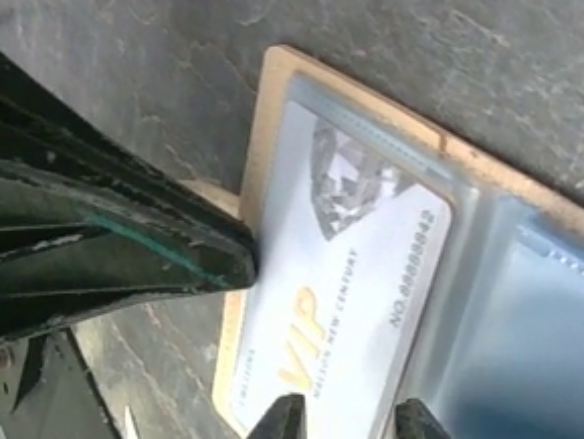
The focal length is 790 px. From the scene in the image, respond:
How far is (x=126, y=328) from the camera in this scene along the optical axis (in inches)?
11.03

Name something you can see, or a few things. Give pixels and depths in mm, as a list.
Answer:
- VIP card (340, 270): 168 mm

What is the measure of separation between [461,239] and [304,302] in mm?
49

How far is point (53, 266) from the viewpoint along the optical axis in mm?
187

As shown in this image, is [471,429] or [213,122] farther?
[213,122]

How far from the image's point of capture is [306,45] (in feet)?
0.595

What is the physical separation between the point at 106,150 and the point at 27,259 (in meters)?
0.032

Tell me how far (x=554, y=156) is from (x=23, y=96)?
0.355ft

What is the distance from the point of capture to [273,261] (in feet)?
0.620

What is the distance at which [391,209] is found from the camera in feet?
0.511

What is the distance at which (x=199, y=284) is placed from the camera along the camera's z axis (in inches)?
7.51

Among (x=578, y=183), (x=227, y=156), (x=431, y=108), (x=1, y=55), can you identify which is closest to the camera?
(x=578, y=183)

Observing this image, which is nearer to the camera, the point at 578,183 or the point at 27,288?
the point at 578,183

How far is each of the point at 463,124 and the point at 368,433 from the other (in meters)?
0.070

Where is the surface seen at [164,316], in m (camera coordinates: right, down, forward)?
(-0.040, 0.031, 0.254)

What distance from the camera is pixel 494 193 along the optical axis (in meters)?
0.137

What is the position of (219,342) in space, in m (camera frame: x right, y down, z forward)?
(-0.021, 0.036, 0.227)

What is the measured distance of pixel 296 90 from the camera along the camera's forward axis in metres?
0.181
